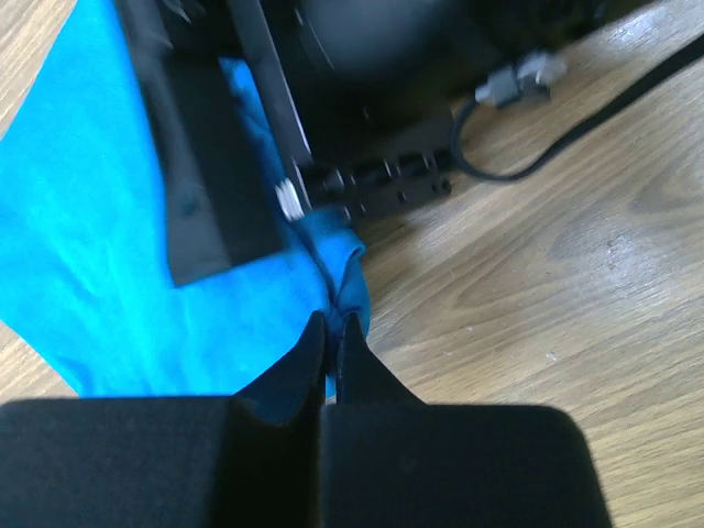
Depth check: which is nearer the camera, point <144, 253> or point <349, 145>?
Point <349, 145>, it seems.

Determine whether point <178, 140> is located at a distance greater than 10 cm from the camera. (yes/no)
Yes

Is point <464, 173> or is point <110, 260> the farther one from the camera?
Point <110, 260>.

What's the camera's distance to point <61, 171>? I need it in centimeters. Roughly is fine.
The depth is 22 cm.

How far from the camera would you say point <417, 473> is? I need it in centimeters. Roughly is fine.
It's roughly 3 cm from the lens.

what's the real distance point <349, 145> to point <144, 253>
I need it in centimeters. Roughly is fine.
Looks like 15 cm.

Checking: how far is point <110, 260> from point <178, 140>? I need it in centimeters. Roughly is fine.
It comes to 12 cm.

